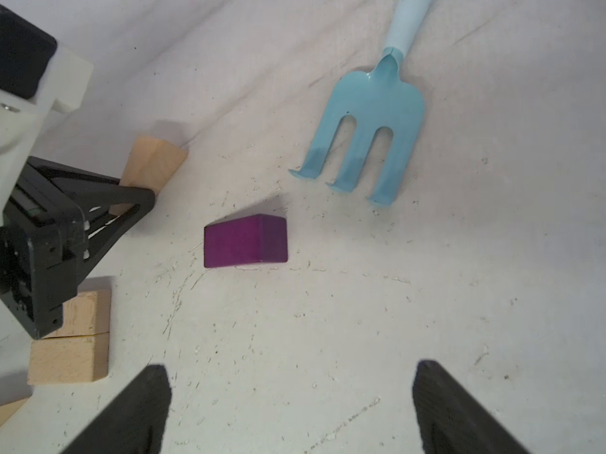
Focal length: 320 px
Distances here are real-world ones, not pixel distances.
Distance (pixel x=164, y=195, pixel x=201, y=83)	95 mm
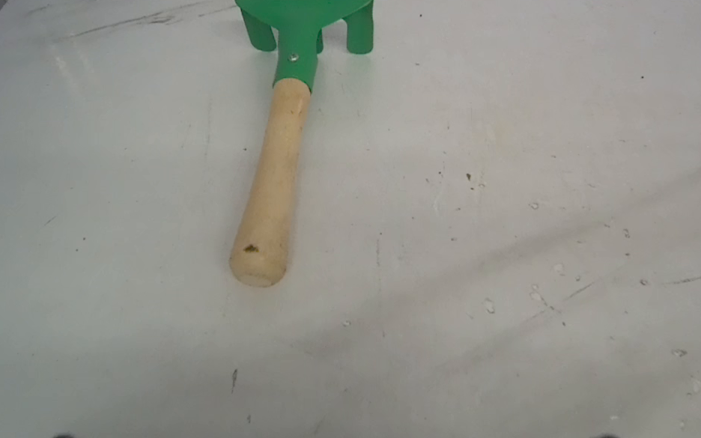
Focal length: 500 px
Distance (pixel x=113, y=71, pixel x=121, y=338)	164 mm
